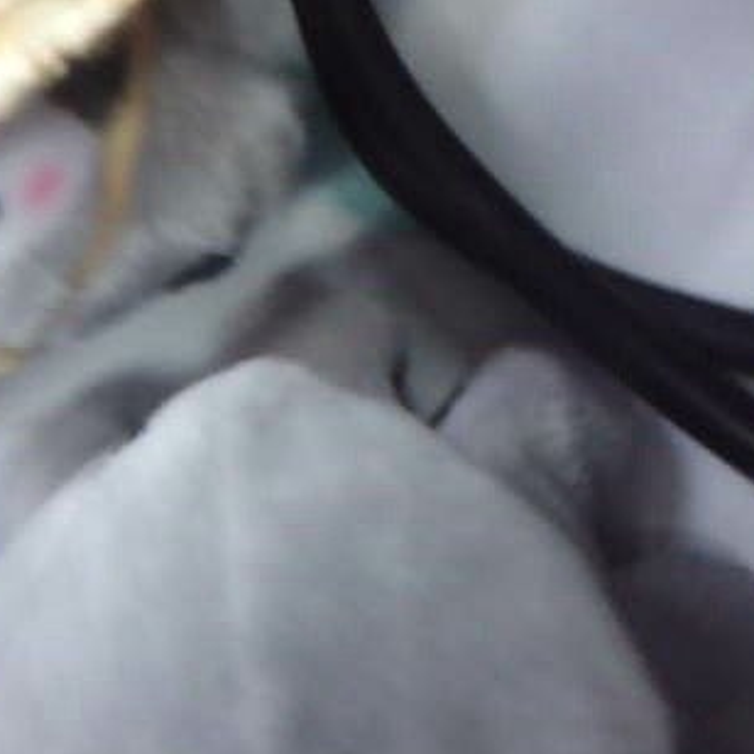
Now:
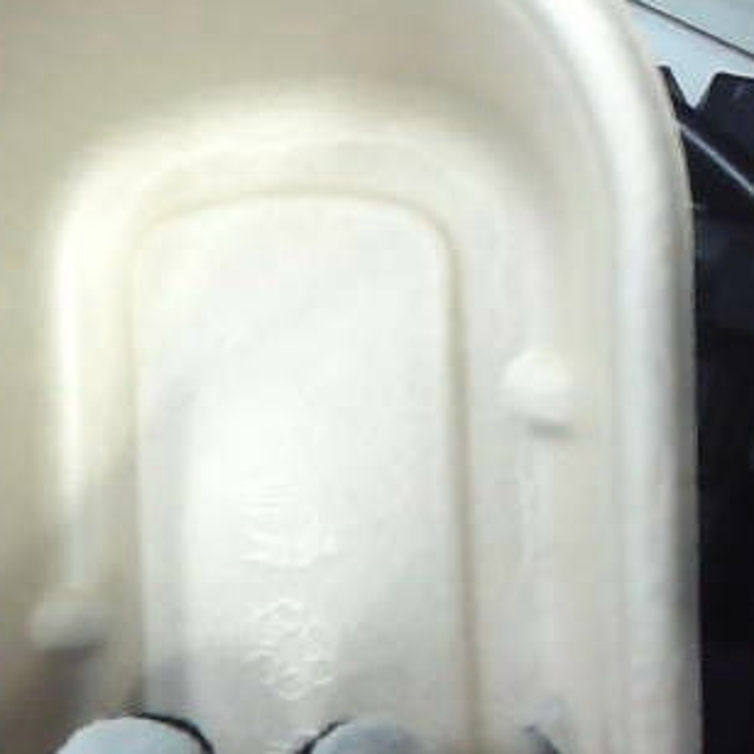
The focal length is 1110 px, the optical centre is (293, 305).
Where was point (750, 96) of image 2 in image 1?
out of view
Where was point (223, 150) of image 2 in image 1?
out of view
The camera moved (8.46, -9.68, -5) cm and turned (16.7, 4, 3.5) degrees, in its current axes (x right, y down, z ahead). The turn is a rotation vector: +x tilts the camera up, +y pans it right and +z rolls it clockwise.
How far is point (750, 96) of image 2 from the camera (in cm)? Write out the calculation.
In image 1: out of view, so can't triangulate
Estimated depth ≈ 18.2 cm
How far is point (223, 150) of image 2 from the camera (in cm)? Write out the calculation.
In image 1: out of view, so can't triangulate
Estimated depth ≈ 15.8 cm
